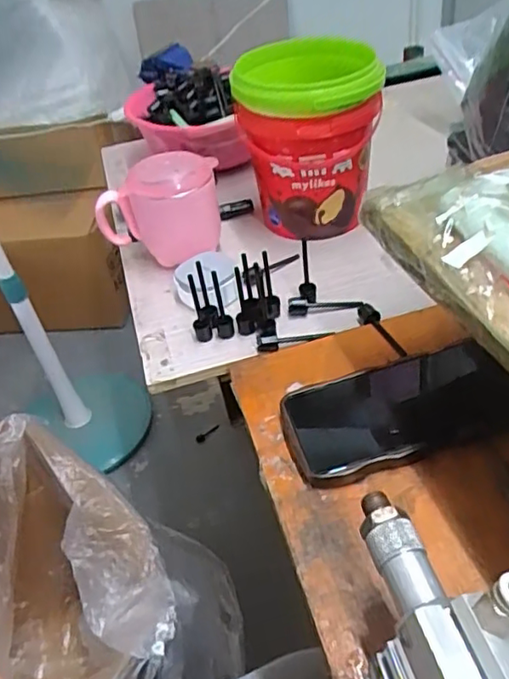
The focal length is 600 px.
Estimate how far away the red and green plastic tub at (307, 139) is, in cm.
59.8
